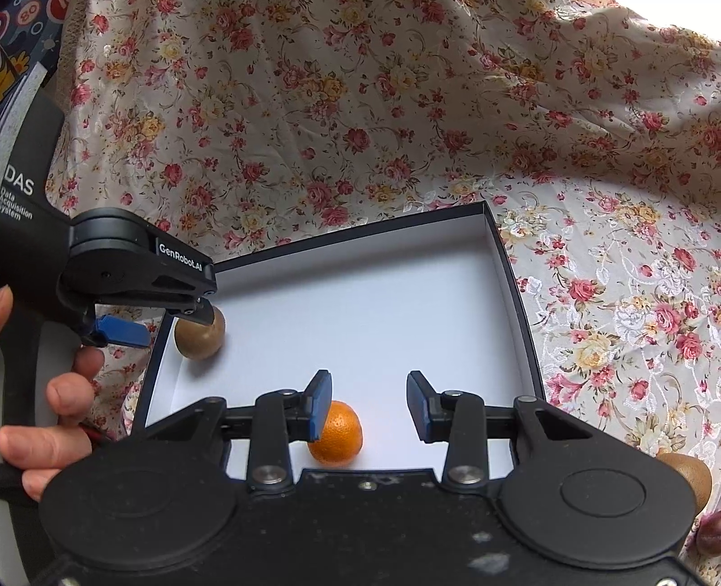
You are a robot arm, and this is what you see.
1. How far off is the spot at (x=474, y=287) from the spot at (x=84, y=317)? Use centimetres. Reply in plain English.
Somewhere around 25.6 cm.
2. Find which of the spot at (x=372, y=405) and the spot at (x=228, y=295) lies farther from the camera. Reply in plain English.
The spot at (x=228, y=295).
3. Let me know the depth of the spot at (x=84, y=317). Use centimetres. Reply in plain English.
Looks like 10.6 cm.
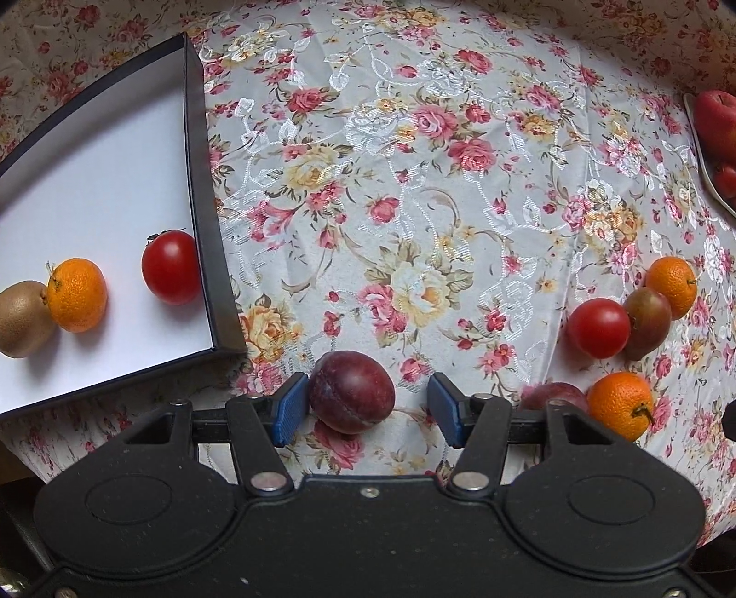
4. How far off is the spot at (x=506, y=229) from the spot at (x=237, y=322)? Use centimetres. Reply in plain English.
Somewhere around 14.7 cm.
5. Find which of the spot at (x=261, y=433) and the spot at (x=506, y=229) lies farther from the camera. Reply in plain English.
The spot at (x=506, y=229).
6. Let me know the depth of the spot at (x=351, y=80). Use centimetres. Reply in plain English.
Looks like 18.8 cm.
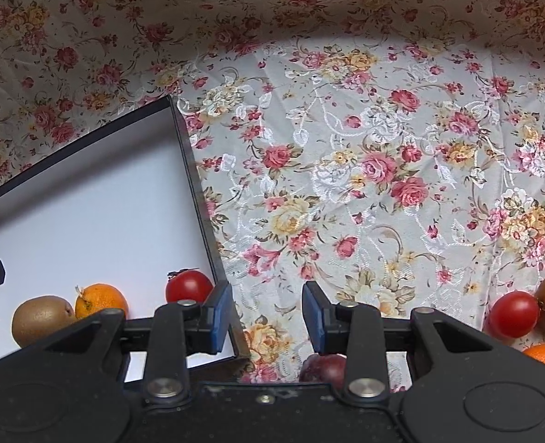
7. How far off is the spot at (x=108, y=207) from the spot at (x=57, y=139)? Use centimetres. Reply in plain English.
Somewhere around 14.5 cm.
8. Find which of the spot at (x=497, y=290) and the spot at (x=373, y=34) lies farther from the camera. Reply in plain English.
The spot at (x=373, y=34).
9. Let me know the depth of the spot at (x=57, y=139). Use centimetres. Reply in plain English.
Looks like 33.8 cm.
